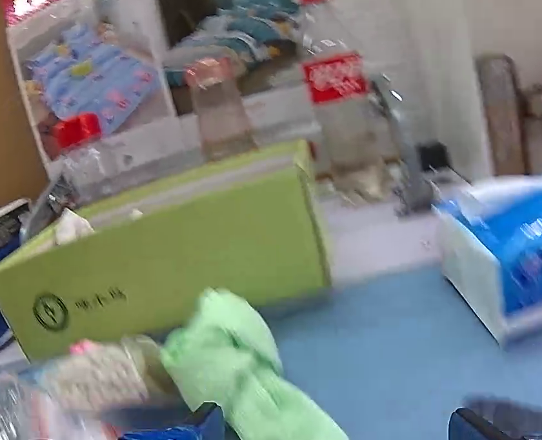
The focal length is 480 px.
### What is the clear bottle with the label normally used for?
It is normally used for holding a drink.

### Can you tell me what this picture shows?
A blurry view of a cluttered blue surface with a long green box, a light green cloth, clear bottles behind the box and a white box holding something blue on the right.

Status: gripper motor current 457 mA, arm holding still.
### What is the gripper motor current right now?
457 mA

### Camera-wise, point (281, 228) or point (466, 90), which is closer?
point (281, 228)

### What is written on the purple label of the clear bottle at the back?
The label on that bottle is red, not purple, and its white writing is too blurry to read.

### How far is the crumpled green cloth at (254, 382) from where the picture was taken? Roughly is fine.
around 0.24 metres

